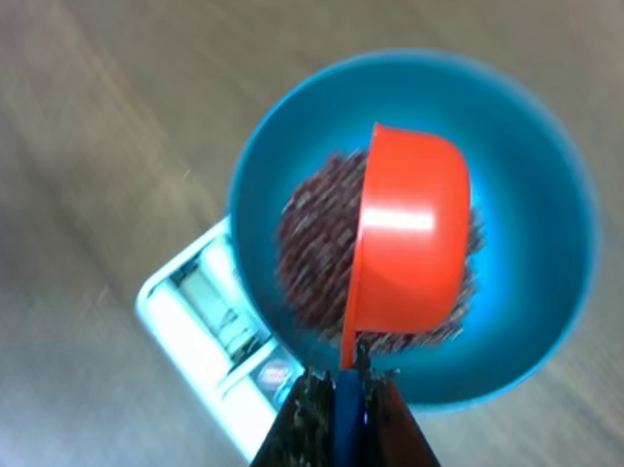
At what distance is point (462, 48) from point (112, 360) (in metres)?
0.319

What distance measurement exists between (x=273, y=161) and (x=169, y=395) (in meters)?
0.153

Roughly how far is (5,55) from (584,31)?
16.77 inches

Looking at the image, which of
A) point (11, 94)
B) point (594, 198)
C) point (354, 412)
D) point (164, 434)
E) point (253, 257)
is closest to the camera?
point (354, 412)

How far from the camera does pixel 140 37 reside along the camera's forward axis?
1.195 feet

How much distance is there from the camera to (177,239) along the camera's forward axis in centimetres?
32.5

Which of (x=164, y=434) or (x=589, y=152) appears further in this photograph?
(x=589, y=152)

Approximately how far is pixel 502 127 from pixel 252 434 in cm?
21.5

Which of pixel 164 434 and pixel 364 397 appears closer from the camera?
pixel 364 397

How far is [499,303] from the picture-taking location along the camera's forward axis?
0.261 metres

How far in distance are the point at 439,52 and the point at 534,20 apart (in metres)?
0.085

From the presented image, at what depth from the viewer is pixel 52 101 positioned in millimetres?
352

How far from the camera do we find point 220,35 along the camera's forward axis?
0.364m

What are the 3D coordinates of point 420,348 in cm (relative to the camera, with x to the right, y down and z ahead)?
(5.9, 6.2, 26.3)

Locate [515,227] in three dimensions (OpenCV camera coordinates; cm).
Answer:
(11.4, -0.3, 26.6)

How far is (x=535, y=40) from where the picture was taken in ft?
1.191

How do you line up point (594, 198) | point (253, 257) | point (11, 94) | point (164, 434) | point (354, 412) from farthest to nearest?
point (11, 94) → point (594, 198) → point (164, 434) → point (253, 257) → point (354, 412)

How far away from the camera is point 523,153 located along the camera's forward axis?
251 millimetres

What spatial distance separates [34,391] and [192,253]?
119 millimetres

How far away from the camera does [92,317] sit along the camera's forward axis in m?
0.314

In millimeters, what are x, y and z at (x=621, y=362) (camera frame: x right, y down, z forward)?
(198, 83, 300)

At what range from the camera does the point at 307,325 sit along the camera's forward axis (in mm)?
258

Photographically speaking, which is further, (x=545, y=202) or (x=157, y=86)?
(x=157, y=86)
